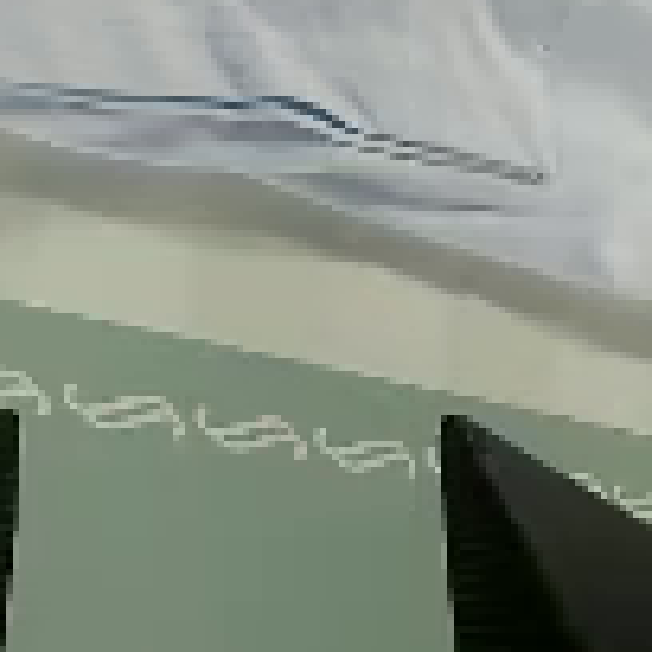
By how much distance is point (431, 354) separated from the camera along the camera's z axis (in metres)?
0.385

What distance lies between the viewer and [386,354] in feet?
1.236

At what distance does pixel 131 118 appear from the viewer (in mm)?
332

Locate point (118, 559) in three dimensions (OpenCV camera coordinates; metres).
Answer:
(-0.045, 0.050, 0.334)

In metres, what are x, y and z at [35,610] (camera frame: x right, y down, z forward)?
(-0.061, 0.060, 0.323)

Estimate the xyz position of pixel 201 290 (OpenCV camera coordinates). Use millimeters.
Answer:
(-28, -8, 345)

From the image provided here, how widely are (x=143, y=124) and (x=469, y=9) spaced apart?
0.101m

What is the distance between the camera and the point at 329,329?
366 mm

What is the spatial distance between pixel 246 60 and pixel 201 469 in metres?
0.094

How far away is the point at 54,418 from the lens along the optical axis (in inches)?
12.77

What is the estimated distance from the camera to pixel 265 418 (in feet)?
1.167

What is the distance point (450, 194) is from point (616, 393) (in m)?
0.079

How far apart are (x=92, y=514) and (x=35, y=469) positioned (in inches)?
0.68

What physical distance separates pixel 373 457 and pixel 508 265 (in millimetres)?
64

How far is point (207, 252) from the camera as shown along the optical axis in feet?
1.134

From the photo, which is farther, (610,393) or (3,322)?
(610,393)

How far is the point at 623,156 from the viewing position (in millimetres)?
424

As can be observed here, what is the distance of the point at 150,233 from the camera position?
0.337 metres

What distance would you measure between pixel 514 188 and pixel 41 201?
135mm

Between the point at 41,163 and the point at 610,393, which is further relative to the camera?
the point at 610,393
